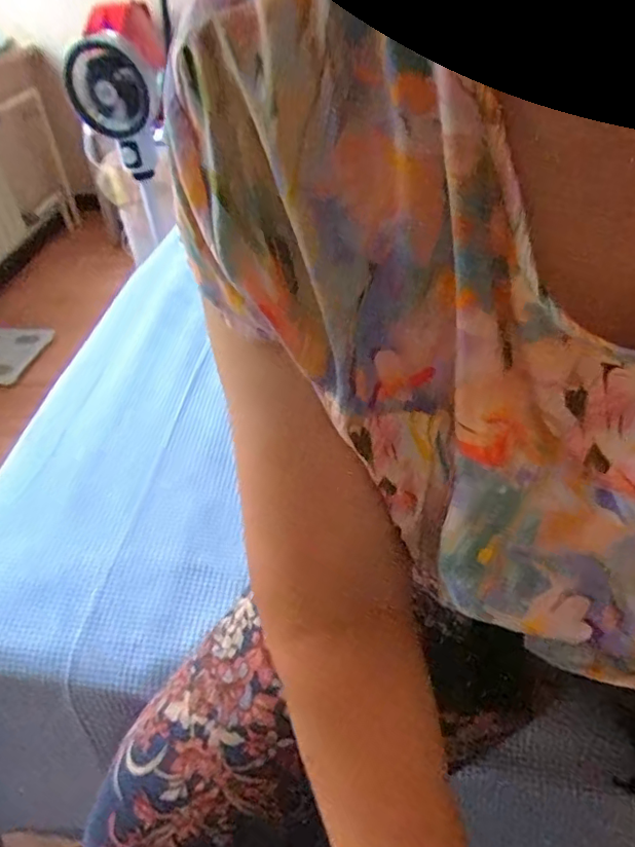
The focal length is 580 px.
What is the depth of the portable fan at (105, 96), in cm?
138.0
